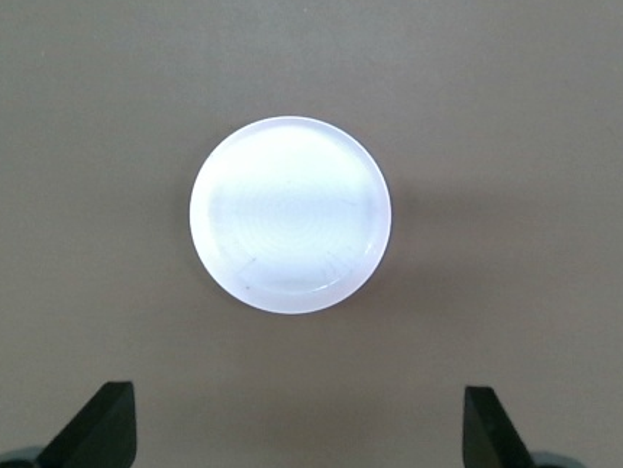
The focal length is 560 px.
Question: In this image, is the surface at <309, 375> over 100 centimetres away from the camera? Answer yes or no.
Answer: no

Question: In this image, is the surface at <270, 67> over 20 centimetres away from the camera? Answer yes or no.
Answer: yes

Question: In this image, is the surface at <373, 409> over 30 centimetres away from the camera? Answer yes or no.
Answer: yes

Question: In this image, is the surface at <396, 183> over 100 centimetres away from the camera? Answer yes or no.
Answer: no

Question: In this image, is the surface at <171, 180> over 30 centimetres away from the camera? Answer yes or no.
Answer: yes

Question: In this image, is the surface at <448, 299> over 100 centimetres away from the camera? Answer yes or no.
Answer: no

